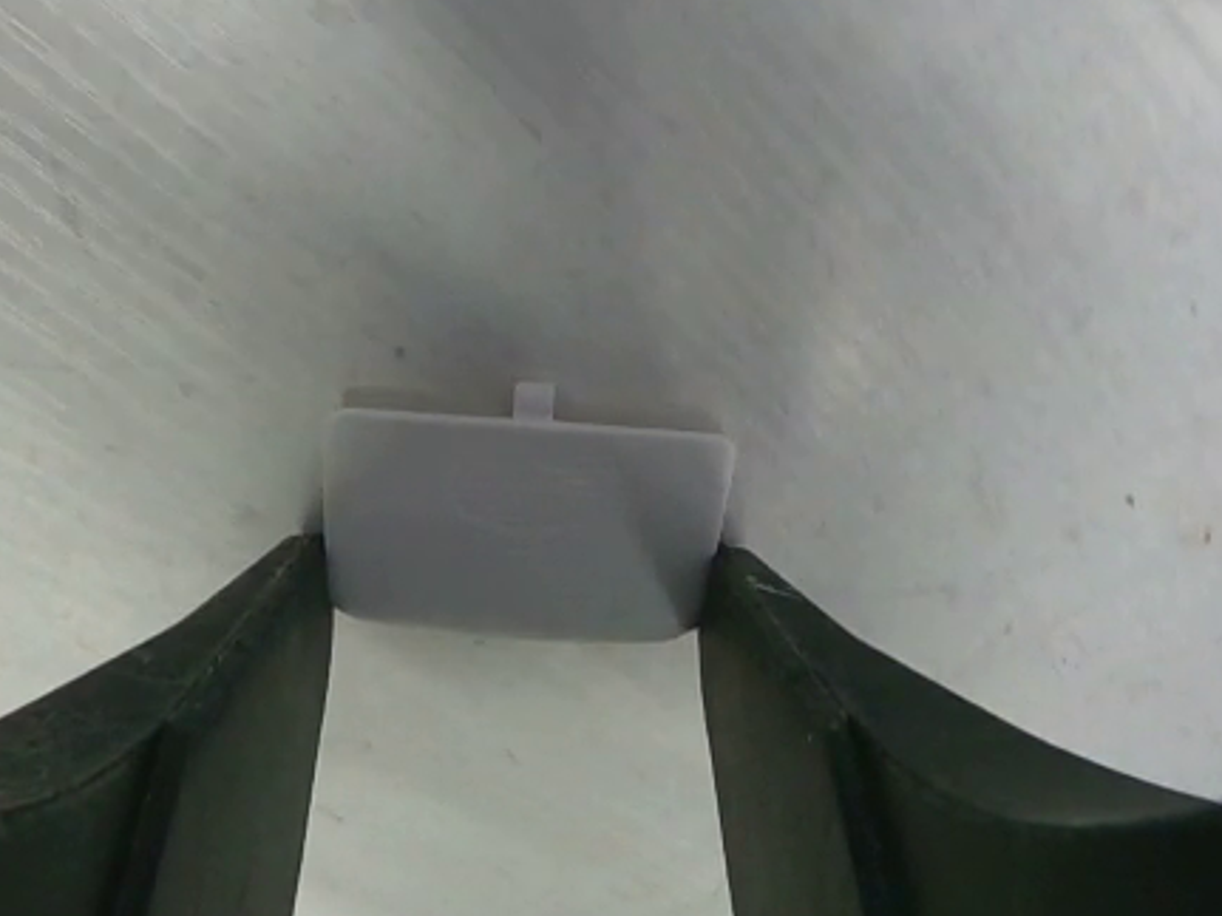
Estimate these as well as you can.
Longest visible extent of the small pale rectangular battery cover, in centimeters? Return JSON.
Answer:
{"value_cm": 4.9}
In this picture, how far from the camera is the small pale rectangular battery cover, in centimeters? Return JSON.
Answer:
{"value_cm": 13.5}
